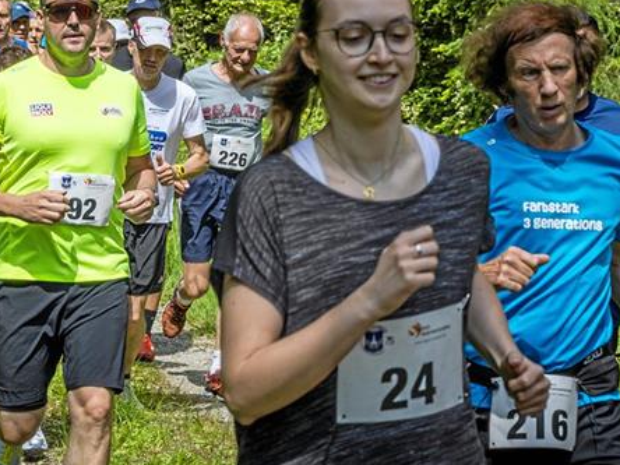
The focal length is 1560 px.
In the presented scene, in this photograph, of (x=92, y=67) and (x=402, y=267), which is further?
(x=92, y=67)

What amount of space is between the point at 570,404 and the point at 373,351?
151 cm

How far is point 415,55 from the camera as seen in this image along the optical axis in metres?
3.04

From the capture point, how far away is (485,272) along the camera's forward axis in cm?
395

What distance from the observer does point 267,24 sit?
2251 cm

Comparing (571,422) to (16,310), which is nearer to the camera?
(571,422)

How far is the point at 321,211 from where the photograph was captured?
291cm

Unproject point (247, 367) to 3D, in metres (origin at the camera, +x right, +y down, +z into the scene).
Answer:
(-0.11, 0.24, 2.81)

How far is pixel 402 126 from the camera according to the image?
3110 mm

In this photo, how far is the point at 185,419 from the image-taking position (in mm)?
8151

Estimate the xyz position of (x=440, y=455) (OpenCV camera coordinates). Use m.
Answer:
(0.25, 0.43, 3.04)

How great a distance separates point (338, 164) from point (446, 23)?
28.7 ft

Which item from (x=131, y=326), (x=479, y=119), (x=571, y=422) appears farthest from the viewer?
(x=479, y=119)

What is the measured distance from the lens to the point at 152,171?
20.4ft

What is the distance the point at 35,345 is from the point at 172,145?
11.3 feet

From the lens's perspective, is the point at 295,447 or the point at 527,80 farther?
the point at 527,80

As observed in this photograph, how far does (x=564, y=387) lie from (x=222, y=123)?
532 centimetres

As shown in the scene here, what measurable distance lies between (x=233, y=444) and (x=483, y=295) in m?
4.14

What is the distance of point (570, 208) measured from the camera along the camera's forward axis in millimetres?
4368

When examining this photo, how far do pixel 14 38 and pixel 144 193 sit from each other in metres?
6.59

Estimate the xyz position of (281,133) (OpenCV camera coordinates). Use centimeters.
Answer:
(-6, -20, 320)

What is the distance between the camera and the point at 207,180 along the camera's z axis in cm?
947

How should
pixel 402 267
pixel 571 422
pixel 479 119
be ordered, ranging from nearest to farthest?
1. pixel 402 267
2. pixel 571 422
3. pixel 479 119
